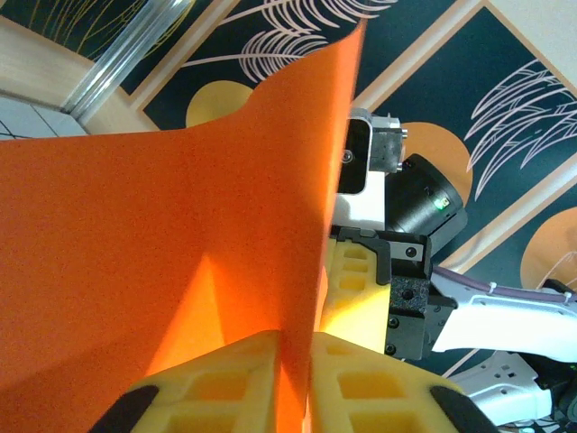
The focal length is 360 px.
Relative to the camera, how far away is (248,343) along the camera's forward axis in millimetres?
82

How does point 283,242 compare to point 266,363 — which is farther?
point 283,242

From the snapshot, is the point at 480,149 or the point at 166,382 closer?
the point at 166,382

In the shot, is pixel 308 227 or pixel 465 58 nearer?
pixel 308 227

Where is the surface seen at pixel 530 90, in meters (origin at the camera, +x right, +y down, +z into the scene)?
(0.431, -0.226, 0.625)

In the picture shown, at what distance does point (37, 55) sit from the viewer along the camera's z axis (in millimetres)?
629

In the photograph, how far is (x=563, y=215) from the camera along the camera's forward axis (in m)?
0.635

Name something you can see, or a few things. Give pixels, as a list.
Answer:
- sheet (181, 226)

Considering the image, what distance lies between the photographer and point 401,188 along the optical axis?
0.863 feet

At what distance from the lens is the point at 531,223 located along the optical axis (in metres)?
0.644

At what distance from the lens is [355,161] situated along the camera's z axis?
185 mm

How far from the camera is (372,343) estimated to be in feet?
0.443

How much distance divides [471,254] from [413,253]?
547mm

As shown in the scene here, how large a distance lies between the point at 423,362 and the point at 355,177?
58.1cm

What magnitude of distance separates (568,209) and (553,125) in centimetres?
15.2

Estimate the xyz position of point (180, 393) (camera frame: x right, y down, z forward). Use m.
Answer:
(-0.019, 0.031, 0.062)

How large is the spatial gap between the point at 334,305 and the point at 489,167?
2.101ft

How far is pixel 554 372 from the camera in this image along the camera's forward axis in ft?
1.214
